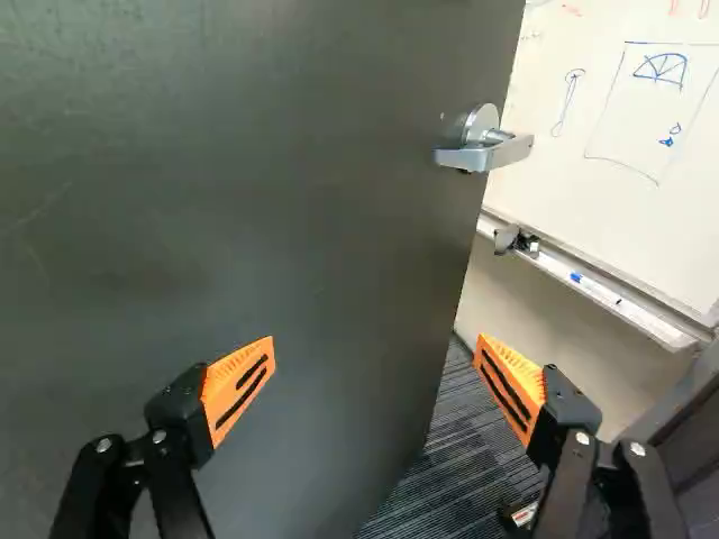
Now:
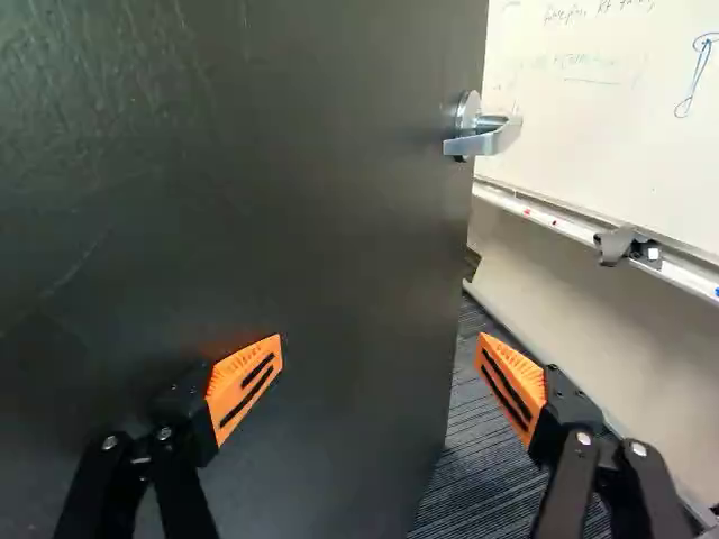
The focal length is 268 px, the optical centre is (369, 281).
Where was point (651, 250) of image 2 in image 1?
[532, 244]
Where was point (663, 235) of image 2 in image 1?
[541, 231]
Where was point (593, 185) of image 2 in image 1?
[499, 190]
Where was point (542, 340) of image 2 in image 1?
[468, 325]
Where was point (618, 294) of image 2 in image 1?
[520, 283]
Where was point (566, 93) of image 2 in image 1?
hidden
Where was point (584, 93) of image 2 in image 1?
hidden
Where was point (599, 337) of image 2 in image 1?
[507, 320]
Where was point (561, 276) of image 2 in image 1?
[483, 269]
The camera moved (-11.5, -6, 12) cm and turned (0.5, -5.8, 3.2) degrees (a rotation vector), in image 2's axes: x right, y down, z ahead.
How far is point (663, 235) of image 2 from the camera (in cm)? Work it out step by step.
In image 1: (541, 231)
Lens distortion: too large to triangulate
Estimated depth ≈ 60.1 cm
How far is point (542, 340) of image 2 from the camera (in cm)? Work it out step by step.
In image 1: (468, 325)
Lens distortion: small
With the camera's turn undone = (468, 325) rotated by (-0.5, 5.8, -3.2) degrees = (503, 323)
Shift in x = 503 − 542 = -39 px
Pixels from centre = 503 − 369 = 134 px
Depth = (focal length × move right − pixels from centre × move ahead) / shift = (268 × (-11.5) − 134 × 12) / (-39) = (-3082 − 1608) / (-39) = -4690 / (-39) = 120.3 cm
